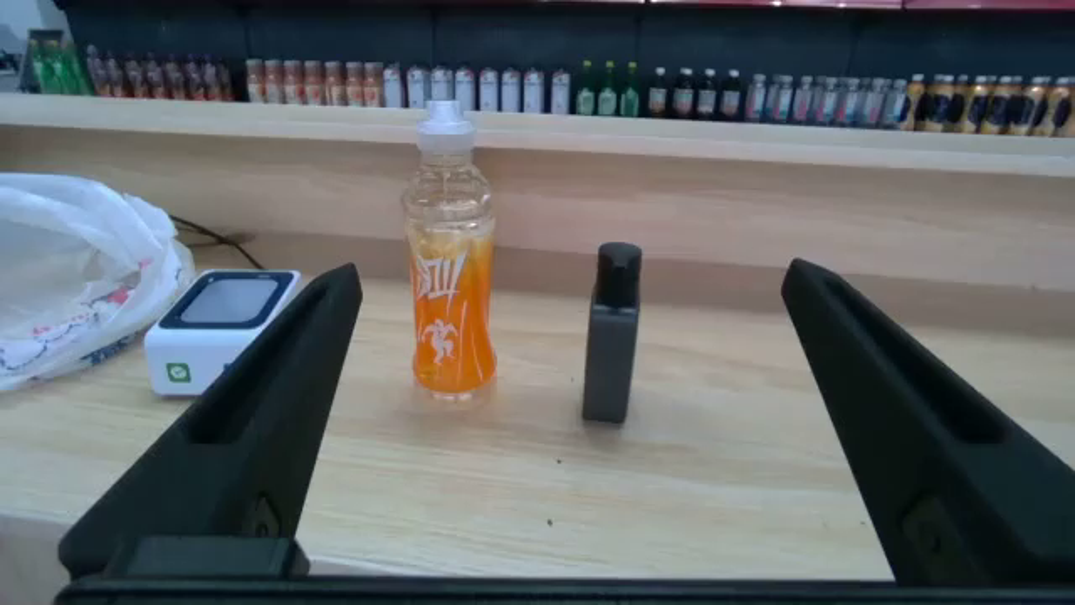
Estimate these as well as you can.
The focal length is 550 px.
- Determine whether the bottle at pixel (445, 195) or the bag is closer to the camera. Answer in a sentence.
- Checking the bottle at pixel (445, 195) against the bag, the one with less depth is the bottle.
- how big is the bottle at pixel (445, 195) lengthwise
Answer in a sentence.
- Lengthwise, the bottle at pixel (445, 195) comes in at around 22.4 centimeters.
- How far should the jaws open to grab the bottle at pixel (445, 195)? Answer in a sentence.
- For the bottle at pixel (445, 195), the width is 5.8 centimeters.
